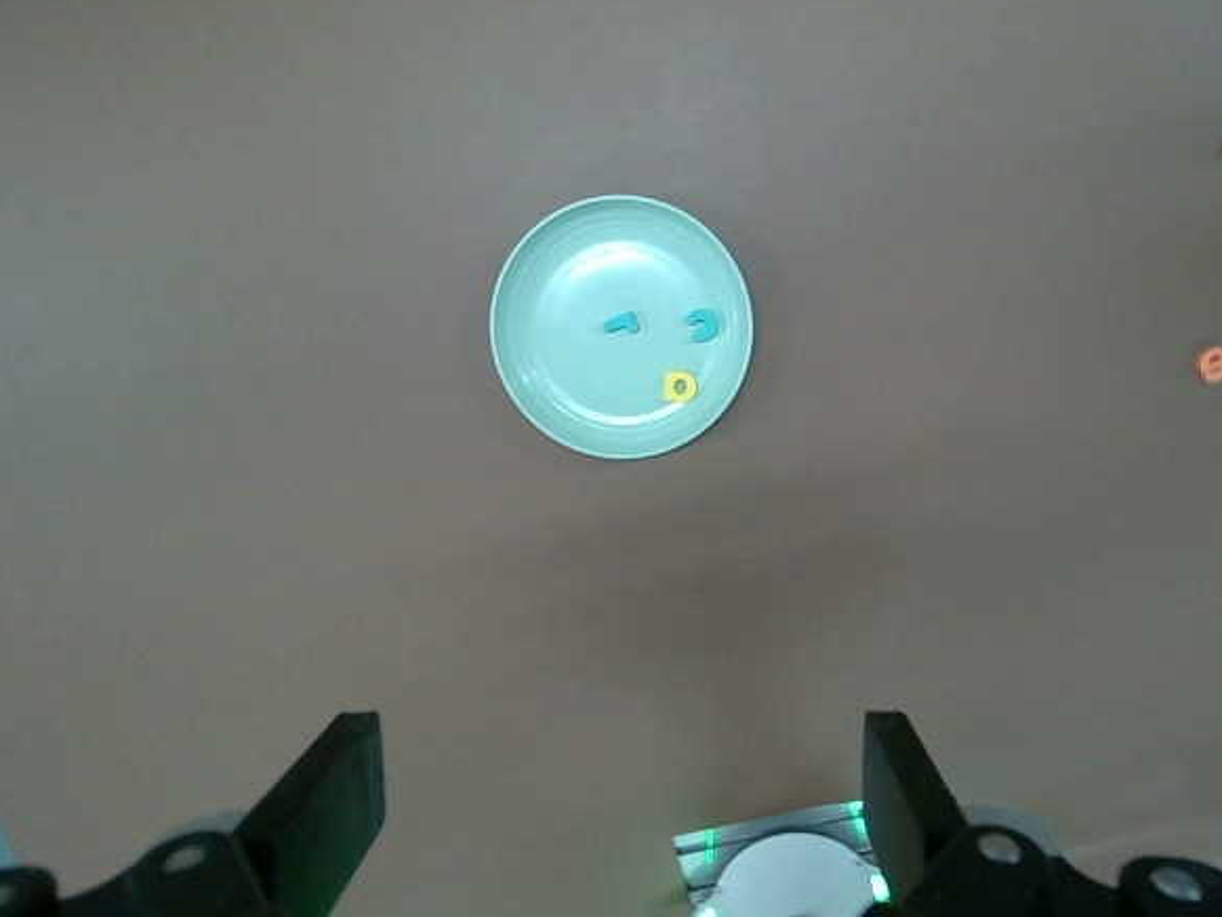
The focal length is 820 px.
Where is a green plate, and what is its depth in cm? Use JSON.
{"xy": [621, 327], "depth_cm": 63.1}
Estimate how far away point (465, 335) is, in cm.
64.0
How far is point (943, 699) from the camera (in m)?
0.689
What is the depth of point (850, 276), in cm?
62.8
